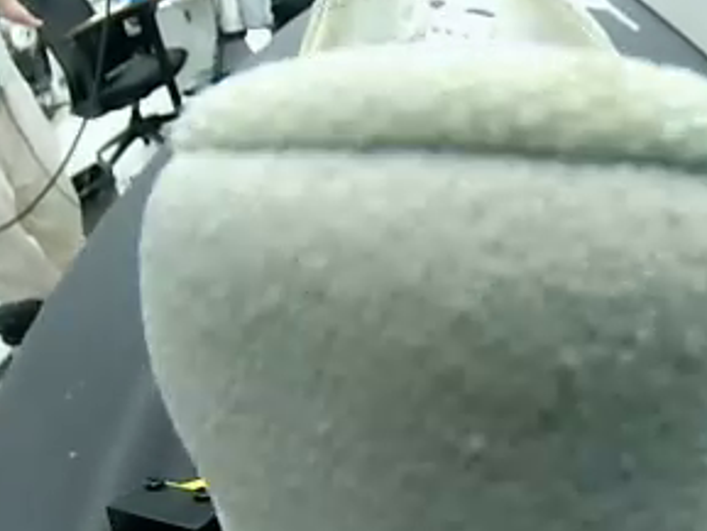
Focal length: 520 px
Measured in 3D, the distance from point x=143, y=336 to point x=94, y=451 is 5.4 cm.
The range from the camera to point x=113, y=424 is 17.2 cm.
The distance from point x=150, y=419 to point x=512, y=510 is 16.0 cm.
